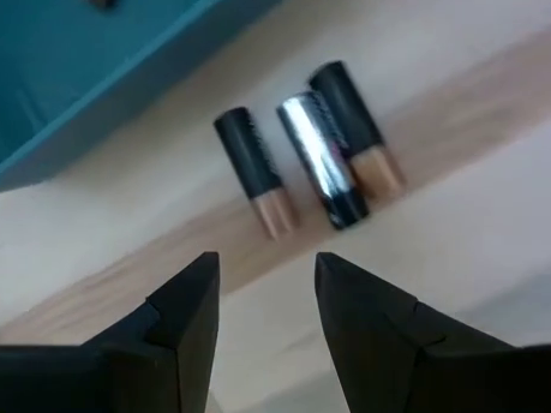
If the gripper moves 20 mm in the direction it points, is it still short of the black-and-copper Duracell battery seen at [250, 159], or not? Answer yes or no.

Yes.

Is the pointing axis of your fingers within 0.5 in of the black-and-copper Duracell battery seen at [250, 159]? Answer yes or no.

No.

